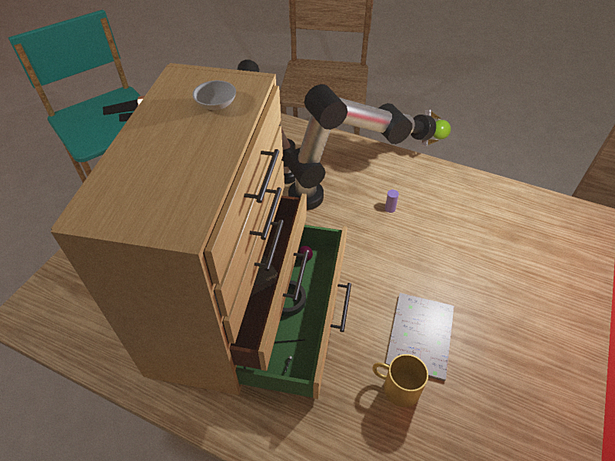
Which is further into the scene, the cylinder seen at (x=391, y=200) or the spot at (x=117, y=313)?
cylinder seen at (x=391, y=200)
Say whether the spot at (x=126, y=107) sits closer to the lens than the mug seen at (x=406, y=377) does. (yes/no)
No.
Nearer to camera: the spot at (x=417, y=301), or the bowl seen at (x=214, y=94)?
bowl seen at (x=214, y=94)
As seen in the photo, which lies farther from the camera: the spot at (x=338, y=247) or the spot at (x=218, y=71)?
spot at (x=338, y=247)
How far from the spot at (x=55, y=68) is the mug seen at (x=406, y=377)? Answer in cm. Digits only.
205
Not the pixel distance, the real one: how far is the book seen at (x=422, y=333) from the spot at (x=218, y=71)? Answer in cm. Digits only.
80
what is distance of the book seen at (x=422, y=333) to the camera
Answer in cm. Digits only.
121
